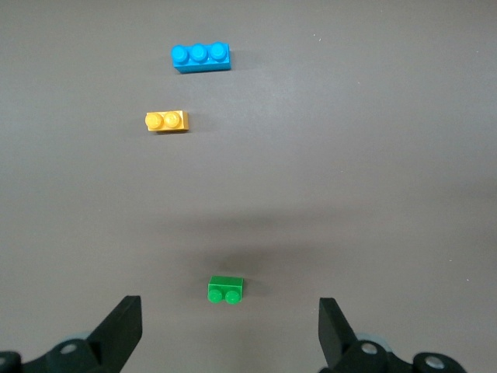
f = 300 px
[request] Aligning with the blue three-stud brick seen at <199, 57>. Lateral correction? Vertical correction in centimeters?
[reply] left: 7.4 centimeters / up: 24.7 centimeters
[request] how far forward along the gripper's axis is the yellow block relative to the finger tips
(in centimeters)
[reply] about 35.3 centimeters
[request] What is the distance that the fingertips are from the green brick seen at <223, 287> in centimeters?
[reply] about 40.9 centimeters
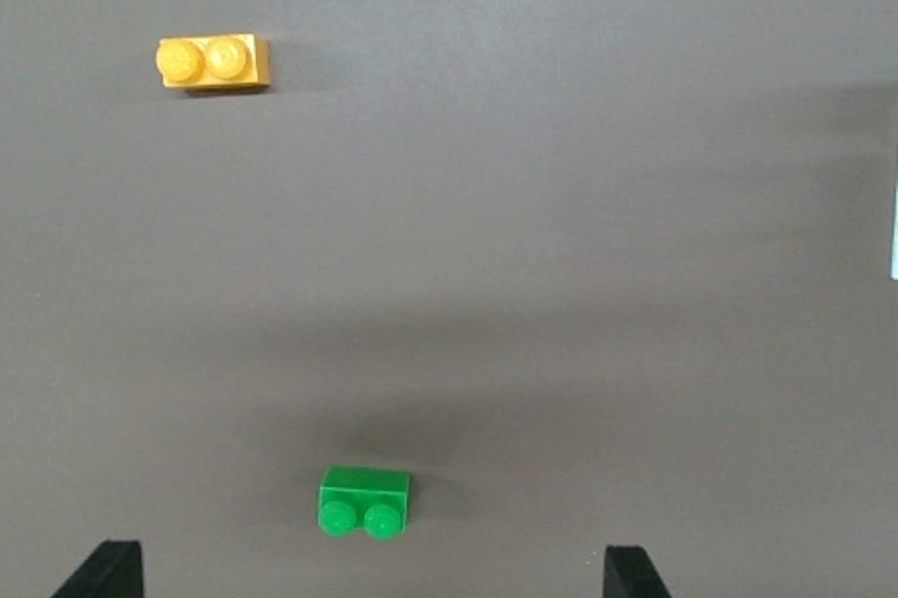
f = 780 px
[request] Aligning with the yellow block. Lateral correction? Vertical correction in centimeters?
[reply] left: 14.1 centimeters / up: 16.3 centimeters
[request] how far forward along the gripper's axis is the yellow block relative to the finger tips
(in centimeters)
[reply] about 34.7 centimeters
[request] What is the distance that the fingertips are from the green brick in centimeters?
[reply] about 40.5 centimeters
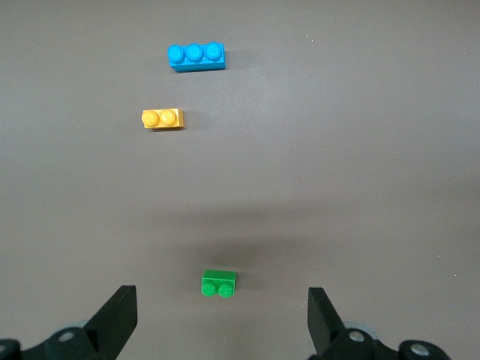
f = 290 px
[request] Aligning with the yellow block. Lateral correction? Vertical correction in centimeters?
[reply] left: 12.6 centimeters / up: 14.4 centimeters
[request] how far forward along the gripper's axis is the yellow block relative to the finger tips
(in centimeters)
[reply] about 35.0 centimeters
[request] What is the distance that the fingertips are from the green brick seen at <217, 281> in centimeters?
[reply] about 40.4 centimeters
